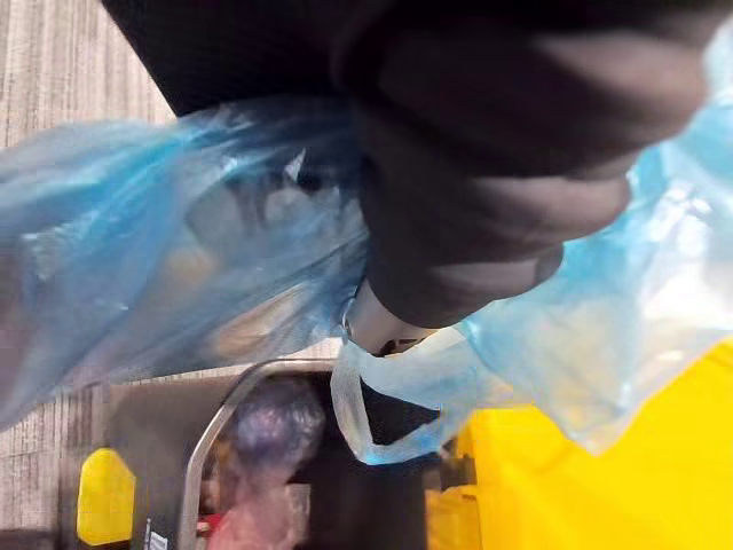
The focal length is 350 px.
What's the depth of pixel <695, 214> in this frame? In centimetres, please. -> Looks like 10.7 centimetres.
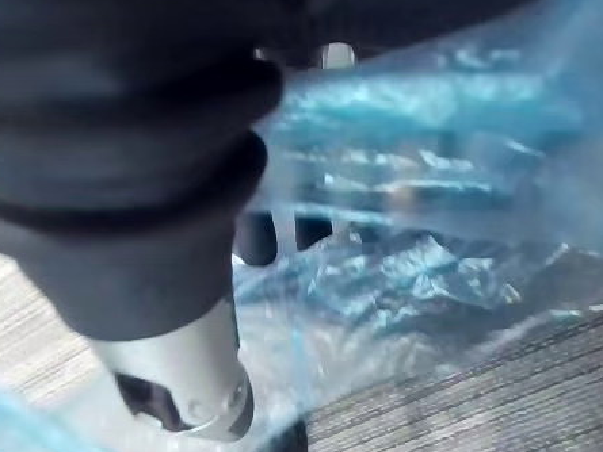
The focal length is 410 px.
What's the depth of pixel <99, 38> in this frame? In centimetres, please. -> Looks like 4.8 centimetres.
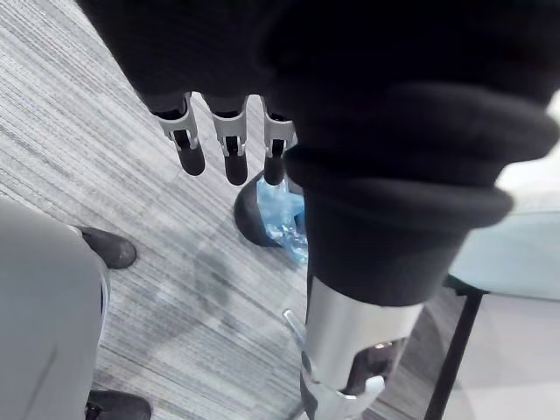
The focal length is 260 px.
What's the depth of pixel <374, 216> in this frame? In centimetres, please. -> Looks like 6.1 centimetres.
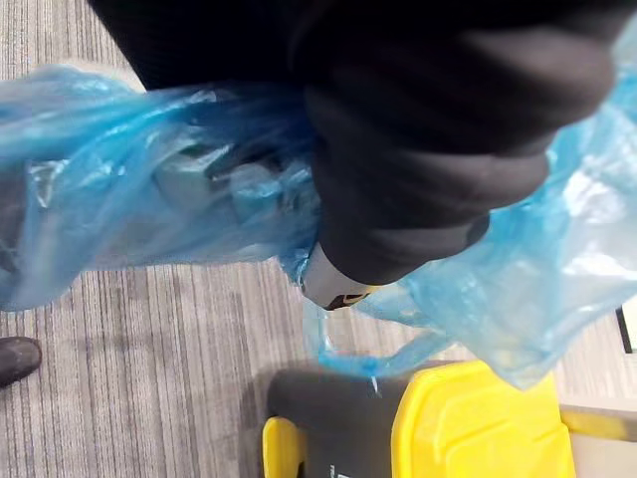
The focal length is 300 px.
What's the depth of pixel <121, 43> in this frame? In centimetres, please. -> Looks like 7.0 centimetres.
